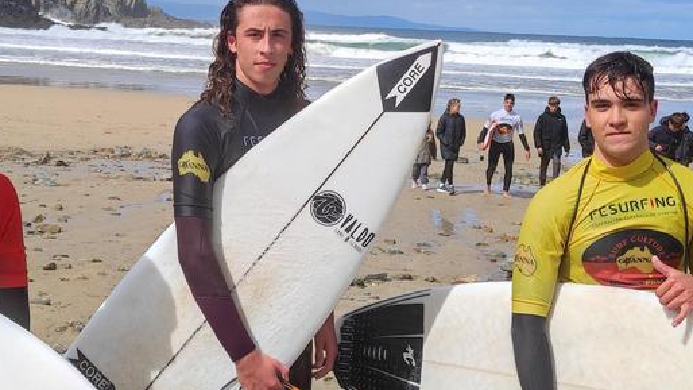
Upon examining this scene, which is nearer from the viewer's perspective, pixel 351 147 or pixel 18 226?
pixel 18 226

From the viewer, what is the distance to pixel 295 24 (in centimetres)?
286

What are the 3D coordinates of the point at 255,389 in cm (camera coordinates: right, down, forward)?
(-24, 50, 262)

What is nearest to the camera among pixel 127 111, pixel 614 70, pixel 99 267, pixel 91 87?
pixel 614 70

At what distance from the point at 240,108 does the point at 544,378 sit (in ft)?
3.57

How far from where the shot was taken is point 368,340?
3.37m

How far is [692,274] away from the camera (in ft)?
8.45

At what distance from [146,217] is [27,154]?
4.63 m

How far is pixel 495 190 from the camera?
13.2 meters

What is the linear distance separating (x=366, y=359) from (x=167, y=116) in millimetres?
16426

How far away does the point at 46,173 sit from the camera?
1186 centimetres

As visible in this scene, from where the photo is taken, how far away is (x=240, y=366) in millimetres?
2605

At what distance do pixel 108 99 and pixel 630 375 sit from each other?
788 inches

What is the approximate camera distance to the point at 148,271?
3047 mm

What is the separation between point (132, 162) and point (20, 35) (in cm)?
4914

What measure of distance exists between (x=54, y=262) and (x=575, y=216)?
217 inches

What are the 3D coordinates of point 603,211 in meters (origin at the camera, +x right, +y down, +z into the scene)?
(0.64, 0.04, 2.55)

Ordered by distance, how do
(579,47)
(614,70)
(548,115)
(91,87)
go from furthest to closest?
(579,47) → (91,87) → (548,115) → (614,70)

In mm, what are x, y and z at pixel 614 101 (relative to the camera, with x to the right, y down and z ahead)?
(641, -222, 2474)

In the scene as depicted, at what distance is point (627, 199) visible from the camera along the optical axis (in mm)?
2526

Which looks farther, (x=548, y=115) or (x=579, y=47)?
(x=579, y=47)

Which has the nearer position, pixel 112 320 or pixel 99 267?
pixel 112 320

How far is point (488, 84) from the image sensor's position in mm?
32162
